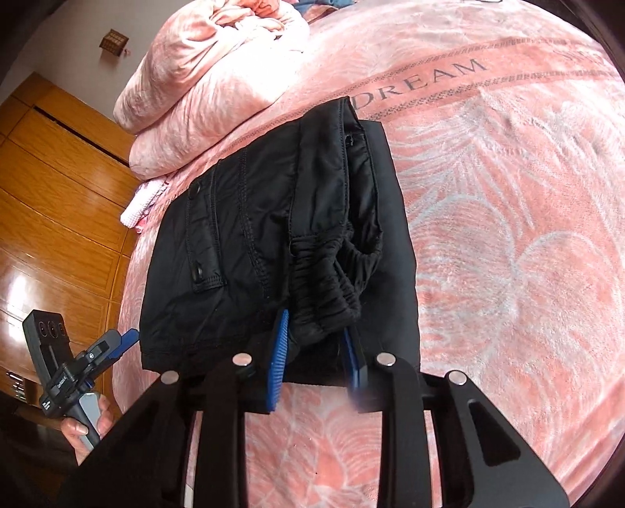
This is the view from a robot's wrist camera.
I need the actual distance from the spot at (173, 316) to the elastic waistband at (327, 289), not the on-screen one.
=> Estimated: 0.174 m.
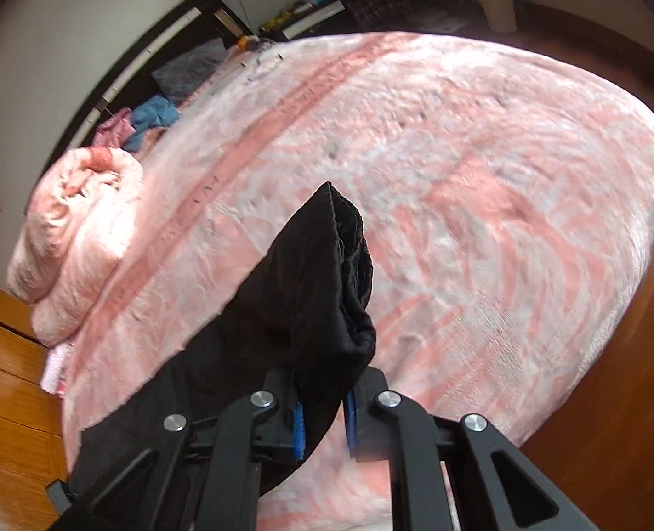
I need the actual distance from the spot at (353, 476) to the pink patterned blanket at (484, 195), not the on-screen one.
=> Estimated: 0.252 m.
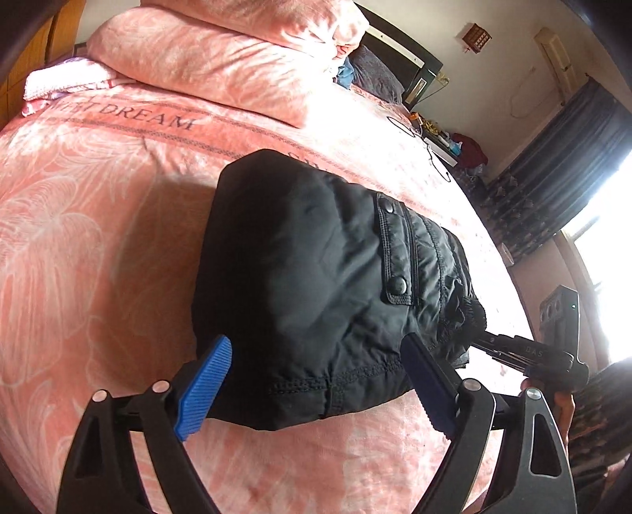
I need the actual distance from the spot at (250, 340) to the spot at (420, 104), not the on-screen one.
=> Estimated: 2.114 m.
